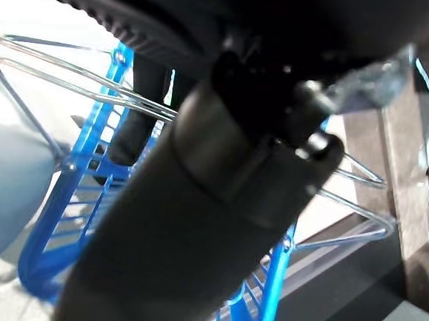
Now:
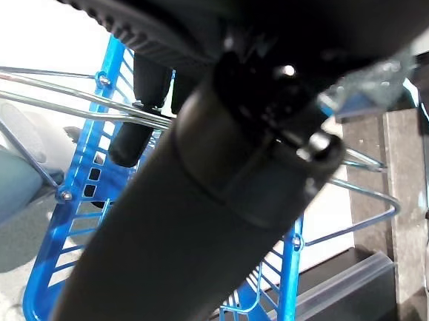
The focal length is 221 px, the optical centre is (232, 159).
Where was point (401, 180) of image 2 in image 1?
[400, 139]
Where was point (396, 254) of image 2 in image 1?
[398, 213]
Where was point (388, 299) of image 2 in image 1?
[393, 255]
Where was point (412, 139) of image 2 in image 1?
[408, 98]
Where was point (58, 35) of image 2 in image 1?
[47, 24]
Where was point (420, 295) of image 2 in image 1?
[425, 250]
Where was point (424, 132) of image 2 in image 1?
[420, 89]
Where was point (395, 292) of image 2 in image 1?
[400, 248]
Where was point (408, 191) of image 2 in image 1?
[407, 150]
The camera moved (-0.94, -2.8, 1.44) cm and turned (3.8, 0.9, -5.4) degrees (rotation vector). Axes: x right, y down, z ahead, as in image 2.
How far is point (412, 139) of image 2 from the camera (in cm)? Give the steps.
In image 1: (408, 98)
Lens distortion: small
Without the rotation = (408, 98) rotated by (-3.8, -0.9, 5.4) degrees = (404, 130)
Shift in y = 130 − 139 = -9 px, too small to triangulate
Depth by eye ≈ 60.4 cm
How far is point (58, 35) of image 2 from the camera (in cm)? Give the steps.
In image 1: (47, 24)
Lens distortion: small
Without the rotation = (47, 24) rotated by (-3.8, -0.9, 5.4) degrees = (61, 26)
Shift in y = 26 − 35 = -9 px, too small to triangulate
Depth by eye ≈ 39.8 cm
